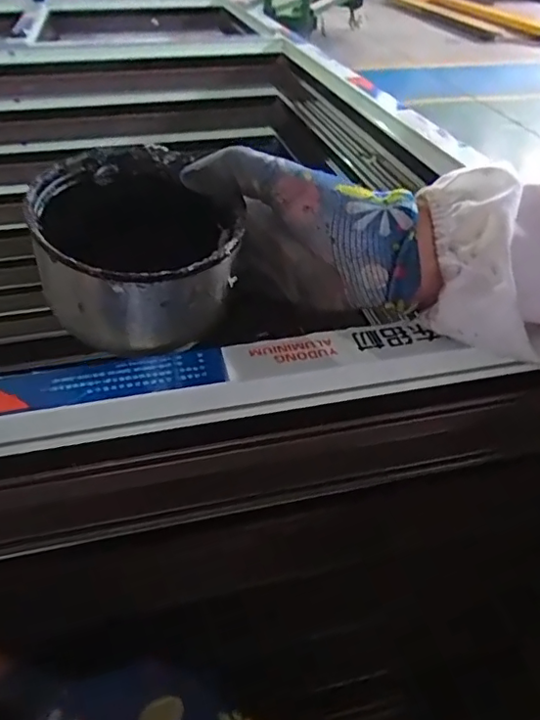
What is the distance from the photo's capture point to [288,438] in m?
0.292

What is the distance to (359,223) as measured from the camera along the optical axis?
0.896 ft

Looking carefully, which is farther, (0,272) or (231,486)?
(0,272)

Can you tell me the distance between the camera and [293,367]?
265 millimetres

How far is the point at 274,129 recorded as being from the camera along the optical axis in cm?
104.1

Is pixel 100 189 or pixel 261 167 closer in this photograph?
pixel 261 167

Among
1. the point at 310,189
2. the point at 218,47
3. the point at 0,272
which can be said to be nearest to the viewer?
the point at 310,189

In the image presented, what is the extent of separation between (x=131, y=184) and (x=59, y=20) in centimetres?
141.3

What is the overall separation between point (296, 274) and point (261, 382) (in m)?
0.080

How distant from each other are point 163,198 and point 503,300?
186mm

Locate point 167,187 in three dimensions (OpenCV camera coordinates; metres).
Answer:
(-0.056, -0.095, 0.314)

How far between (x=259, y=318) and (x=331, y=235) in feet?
0.256

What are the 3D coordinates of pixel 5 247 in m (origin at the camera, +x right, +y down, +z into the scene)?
(-0.207, -0.088, 0.447)

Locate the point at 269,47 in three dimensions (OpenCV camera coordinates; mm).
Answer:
(-1, -549, 1006)

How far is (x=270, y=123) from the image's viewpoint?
1062mm

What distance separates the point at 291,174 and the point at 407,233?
0.202 ft

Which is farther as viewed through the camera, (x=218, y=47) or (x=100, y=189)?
(x=218, y=47)

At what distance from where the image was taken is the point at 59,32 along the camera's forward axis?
1.449 meters

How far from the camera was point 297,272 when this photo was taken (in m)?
0.311

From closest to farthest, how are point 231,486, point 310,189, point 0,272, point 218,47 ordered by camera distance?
point 310,189, point 231,486, point 0,272, point 218,47

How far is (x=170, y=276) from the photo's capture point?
243 mm

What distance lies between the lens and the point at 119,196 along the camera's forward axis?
31.2 cm

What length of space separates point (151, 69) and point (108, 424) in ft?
2.890
